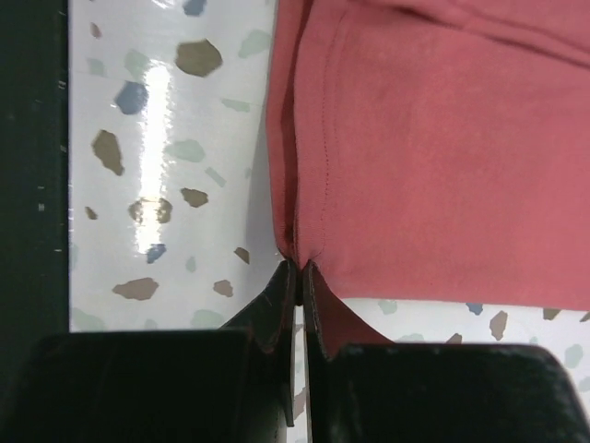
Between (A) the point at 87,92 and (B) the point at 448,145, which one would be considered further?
(B) the point at 448,145

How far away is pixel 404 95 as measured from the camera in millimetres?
167

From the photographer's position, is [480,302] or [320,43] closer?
[320,43]

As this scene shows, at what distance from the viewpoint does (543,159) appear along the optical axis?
7.44 inches

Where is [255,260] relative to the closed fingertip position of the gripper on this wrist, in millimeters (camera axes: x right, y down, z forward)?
(-22, -1, 34)

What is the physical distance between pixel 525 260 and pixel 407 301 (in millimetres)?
71

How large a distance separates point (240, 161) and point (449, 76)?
10.5cm

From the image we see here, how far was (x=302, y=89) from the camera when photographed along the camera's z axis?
157mm

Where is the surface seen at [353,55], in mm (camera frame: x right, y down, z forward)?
(23, -76, 159)

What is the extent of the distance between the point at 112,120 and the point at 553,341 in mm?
285

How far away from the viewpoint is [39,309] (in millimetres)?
170

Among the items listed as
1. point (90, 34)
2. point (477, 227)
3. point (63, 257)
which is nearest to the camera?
point (90, 34)

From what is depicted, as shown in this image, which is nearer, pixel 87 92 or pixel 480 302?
pixel 87 92

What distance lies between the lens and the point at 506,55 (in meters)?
0.168

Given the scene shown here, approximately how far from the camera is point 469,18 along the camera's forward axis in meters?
0.158

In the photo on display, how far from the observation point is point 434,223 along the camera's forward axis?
0.187 meters

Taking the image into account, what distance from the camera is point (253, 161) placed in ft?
0.553

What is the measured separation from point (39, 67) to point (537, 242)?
25.6cm

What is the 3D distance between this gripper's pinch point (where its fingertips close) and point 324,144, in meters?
0.059

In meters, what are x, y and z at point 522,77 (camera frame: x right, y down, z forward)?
(0.106, -0.072, 0.172)

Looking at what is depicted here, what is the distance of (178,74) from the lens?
15.3 centimetres

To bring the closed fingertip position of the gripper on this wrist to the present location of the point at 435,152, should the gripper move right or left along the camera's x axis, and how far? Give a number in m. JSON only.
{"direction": "right", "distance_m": 0.067}

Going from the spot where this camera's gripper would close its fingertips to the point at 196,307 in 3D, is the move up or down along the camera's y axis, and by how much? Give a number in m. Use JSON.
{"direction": "down", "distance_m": 0.023}

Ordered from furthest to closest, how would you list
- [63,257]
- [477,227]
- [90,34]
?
[477,227] > [63,257] > [90,34]

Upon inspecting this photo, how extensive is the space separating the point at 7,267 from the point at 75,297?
3.0cm

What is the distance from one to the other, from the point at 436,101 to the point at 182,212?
0.131 meters

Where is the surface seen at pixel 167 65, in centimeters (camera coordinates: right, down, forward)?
(-5.7, -6.8, 15.1)
